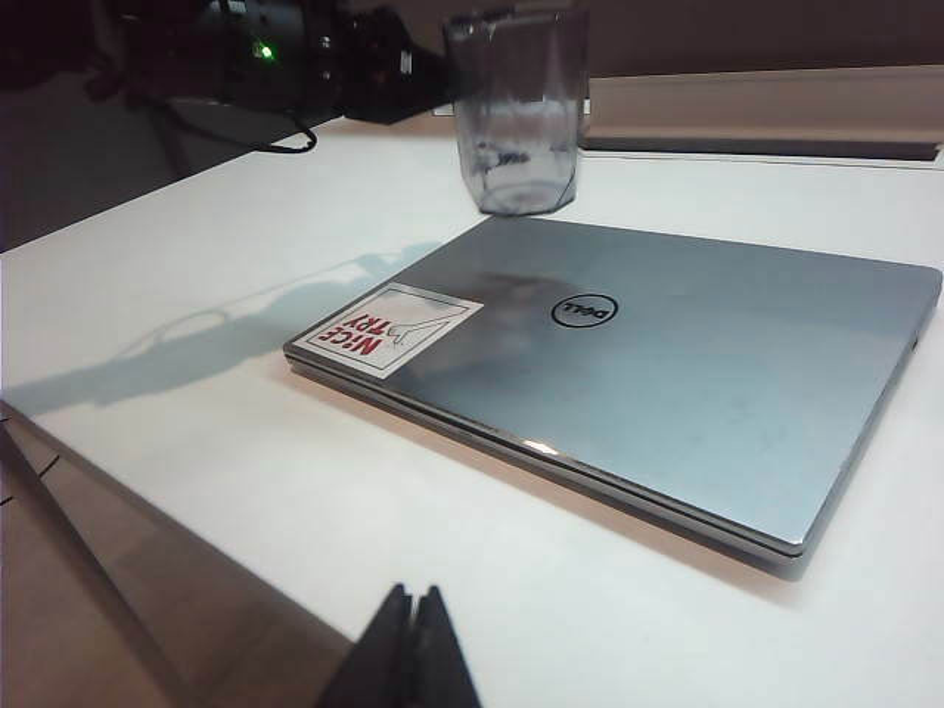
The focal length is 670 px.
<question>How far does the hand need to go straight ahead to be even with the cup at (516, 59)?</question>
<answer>31.4 cm</answer>
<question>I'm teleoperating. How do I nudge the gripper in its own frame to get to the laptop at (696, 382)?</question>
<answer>10.9 cm right, then 10.0 cm down, then 20.8 cm forward</answer>
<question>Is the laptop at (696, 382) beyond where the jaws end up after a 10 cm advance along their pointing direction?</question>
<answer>yes</answer>
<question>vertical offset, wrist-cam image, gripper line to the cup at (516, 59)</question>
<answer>2.9 cm up</answer>
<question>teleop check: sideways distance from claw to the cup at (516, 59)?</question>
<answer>2.1 cm right</answer>
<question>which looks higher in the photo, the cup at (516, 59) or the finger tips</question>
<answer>the cup at (516, 59)</answer>
